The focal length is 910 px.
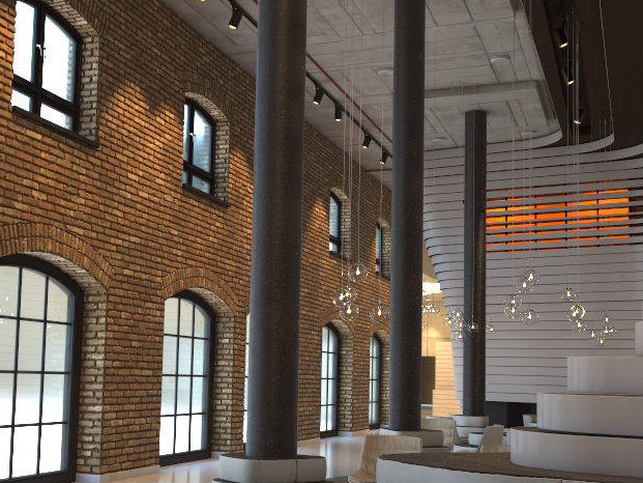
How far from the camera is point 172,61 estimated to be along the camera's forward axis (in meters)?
12.3

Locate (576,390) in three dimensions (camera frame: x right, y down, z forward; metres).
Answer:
(1.21, 0.72, 4.48)

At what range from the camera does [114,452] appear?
34.4 feet

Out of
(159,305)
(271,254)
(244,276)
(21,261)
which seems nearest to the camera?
(271,254)

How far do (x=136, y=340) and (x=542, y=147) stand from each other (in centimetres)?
1059

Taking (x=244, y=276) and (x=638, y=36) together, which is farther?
(x=244, y=276)

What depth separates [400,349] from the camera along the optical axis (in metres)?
10.8

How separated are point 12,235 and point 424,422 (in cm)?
661

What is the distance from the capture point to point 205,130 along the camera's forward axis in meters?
13.9

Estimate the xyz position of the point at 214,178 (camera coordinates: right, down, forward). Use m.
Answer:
(-1.65, -0.96, 14.05)

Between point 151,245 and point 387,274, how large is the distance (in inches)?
510

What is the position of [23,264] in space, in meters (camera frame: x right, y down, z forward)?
(-3.17, 0.24, 9.46)

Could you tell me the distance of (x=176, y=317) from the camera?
12976 mm

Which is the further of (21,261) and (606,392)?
(21,261)

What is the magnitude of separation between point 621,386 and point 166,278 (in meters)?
8.34

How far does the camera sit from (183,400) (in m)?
13.1

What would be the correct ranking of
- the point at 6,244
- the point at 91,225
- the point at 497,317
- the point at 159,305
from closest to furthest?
the point at 6,244
the point at 91,225
the point at 159,305
the point at 497,317

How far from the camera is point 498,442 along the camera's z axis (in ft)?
37.5

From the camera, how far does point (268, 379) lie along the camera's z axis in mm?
6534

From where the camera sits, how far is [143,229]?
447 inches

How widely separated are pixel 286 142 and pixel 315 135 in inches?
449

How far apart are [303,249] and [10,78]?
901 centimetres
